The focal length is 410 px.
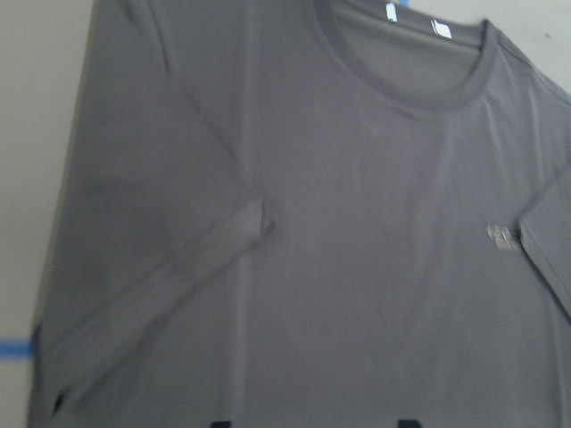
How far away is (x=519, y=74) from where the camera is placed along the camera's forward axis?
1.335 ft

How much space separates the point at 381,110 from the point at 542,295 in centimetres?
21.7

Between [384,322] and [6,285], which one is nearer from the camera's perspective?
[6,285]

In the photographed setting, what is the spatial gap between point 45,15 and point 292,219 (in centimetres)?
20.0

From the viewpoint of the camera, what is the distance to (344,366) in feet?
0.924

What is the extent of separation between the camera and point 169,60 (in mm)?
276

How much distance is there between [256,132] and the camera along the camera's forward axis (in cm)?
29.0

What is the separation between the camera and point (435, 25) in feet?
1.230

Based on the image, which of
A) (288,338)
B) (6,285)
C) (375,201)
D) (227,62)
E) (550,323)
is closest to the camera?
(6,285)

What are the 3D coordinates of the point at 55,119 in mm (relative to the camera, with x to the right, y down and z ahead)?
(-135, -57, 244)

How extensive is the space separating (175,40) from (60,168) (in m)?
0.114

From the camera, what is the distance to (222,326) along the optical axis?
10.10 inches

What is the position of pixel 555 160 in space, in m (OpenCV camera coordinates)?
(0.263, -0.055, 0.404)

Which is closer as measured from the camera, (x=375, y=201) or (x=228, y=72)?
(x=228, y=72)

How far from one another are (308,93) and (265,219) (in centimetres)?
10.5

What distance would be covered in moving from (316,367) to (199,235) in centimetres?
11.6

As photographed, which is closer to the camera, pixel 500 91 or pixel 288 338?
pixel 288 338

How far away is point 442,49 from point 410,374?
0.917ft

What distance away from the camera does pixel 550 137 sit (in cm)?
40.7

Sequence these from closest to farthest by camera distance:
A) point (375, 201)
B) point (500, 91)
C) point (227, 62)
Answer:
point (227, 62)
point (375, 201)
point (500, 91)

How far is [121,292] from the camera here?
23.9 centimetres

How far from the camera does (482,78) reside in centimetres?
38.5

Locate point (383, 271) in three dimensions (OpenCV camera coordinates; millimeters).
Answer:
(72, 41, 307)
